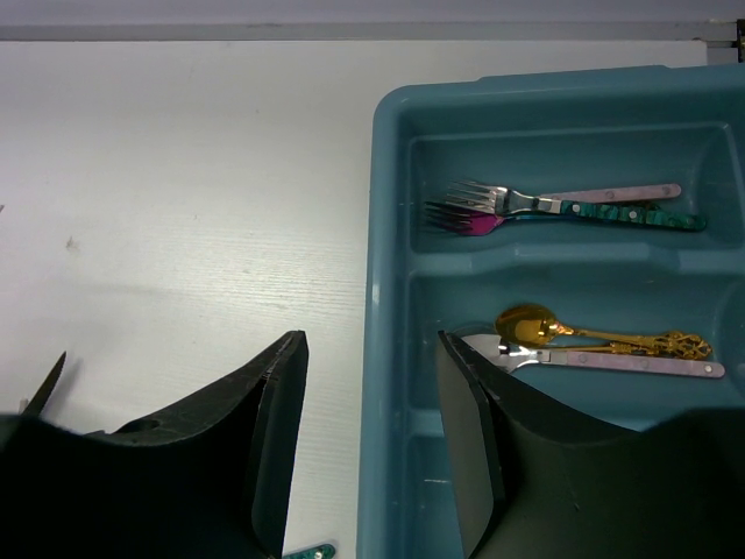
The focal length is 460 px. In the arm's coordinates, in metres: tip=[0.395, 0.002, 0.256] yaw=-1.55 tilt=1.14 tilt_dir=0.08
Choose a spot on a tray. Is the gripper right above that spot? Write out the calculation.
Tray: pixel (573, 131)
Spot straight below the gripper: (408, 379)
Error right in the image ≈ 0.138 m
Error up in the image ≈ 0.196 m
Image right, in the arm's axes = (cos(yaw), sin(yaw)) = (cos(-1.55), sin(-1.55)) = (0.021, -1.000)
Image up, in the arm's axes = (-sin(yaw), cos(yaw)) = (1.000, 0.021)
Move = error right × image right + error up × image up = 0.138 × (0.021, -1.000) + 0.196 × (1.000, 0.021) = (0.199, -0.134) m
Target = tip + move = (0.395, 0.002) + (0.199, -0.134) = (0.594, -0.132) m
Length of the move = √(0.199² + (-0.134)²) = 0.240 m
Lined up (within 0.02 m)? 0.240 ≥ 0.02, so no
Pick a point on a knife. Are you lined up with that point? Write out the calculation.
Knife: pixel (508, 355)
Spot straight below the gripper: (408, 379)
Error right in the image ≈ 0.076 m
Error up in the image ≈ 0.020 m
Image right, in the arm's axes = (cos(yaw), sin(yaw)) = (cos(-1.55), sin(-1.55)) = (0.021, -1.000)
Image up, in the arm's axes = (-sin(yaw), cos(yaw)) = (1.000, 0.021)
Move = error right × image right + error up × image up = 0.076 × (0.021, -1.000) + 0.020 × (1.000, 0.021) = (0.022, -0.076) m
Target = tip + move = (0.395, 0.002) + (0.022, -0.076) = (0.417, -0.074) m
Length of the move = √(0.022² + (-0.076)²) = 0.079 m
Lined up (within 0.02 m)? 0.079 ≥ 0.02, so no
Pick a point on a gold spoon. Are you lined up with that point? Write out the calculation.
Gold spoon: pixel (526, 325)
Spot straight below the gripper: (408, 379)
Error right in the image ≈ 0.093 m
Error up in the image ≈ 0.044 m
Image right, in the arm's axes = (cos(yaw), sin(yaw)) = (cos(-1.55), sin(-1.55)) = (0.021, -1.000)
Image up, in the arm's axes = (-sin(yaw), cos(yaw)) = (1.000, 0.021)
Move = error right × image right + error up × image up = 0.093 × (0.021, -1.000) + 0.044 × (1.000, 0.021) = (0.046, -0.092) m
Target = tip + move = (0.395, 0.002) + (0.046, -0.092) = (0.441, -0.090) m
Length of the move = √(0.046² + (-0.092)²) = 0.103 m
Lined up (within 0.02 m)? 0.103 ≥ 0.02, so no
